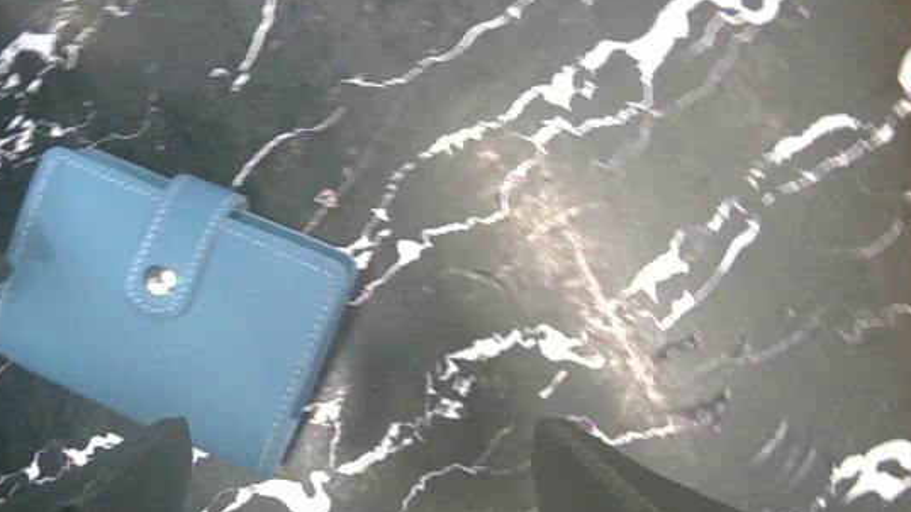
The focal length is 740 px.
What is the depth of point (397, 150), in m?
0.240
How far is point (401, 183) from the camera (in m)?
0.241
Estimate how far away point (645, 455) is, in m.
0.235
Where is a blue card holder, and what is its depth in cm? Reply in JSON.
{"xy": [170, 300], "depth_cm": 22.5}
